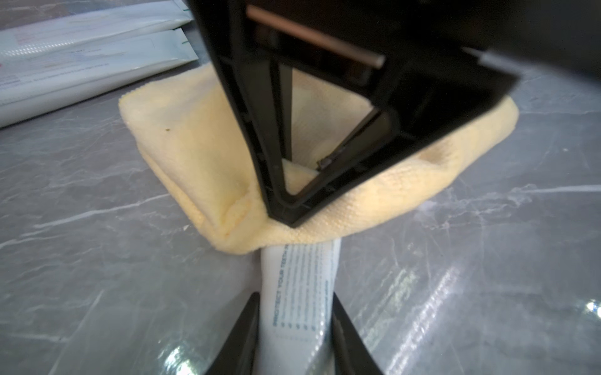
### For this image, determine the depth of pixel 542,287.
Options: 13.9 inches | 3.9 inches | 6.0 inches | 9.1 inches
3.9 inches

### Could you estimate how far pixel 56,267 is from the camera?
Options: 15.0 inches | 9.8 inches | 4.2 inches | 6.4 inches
4.2 inches

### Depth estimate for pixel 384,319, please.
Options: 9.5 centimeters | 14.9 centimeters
9.5 centimeters

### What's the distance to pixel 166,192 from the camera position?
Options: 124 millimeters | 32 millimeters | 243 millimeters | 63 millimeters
124 millimeters

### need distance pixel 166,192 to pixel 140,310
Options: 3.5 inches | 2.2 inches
2.2 inches

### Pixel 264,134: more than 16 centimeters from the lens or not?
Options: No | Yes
No

